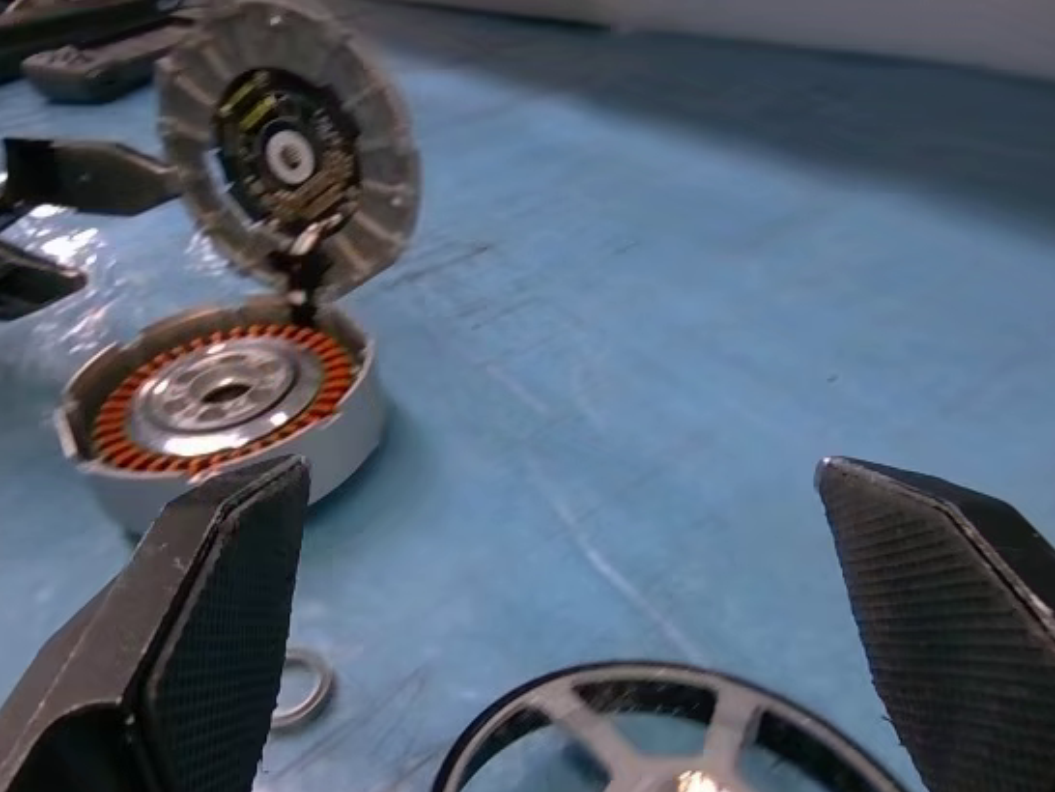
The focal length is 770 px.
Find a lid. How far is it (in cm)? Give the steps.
Position in the image: (283, 124)
Opposite edges: (194, 29), (384, 267)
Size in pixels = √((384 - 194)² + (267 - 29)²) = 305 px
Real size ≈ 8.8 cm
Depth = focal length × real size / size in pixels = 770 × 8.8 / 305 = 22.2 cm
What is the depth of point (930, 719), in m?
0.08
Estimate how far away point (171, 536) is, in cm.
7.2
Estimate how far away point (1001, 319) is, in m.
0.27
